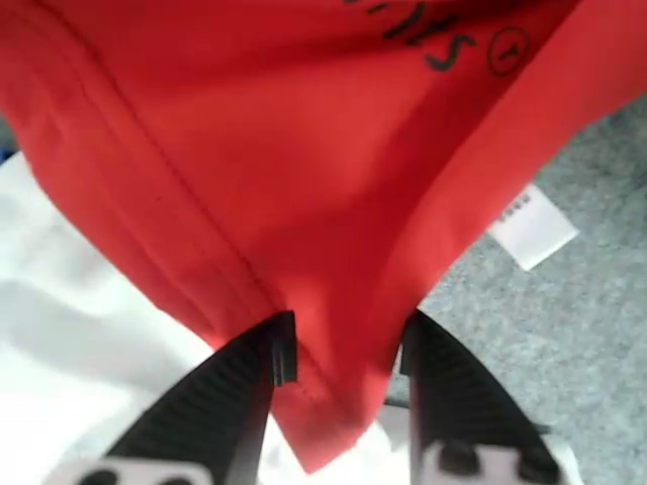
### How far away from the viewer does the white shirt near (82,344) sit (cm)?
Approximately 11.7 centimeters

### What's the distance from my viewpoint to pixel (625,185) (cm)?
Approximately 15.2 centimeters

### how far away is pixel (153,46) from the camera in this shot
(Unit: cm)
Approximately 10.7 centimeters

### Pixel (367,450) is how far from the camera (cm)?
Approximately 15.5 centimeters

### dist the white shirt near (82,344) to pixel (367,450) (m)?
Approximately 0.096 meters

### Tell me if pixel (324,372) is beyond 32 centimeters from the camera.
No

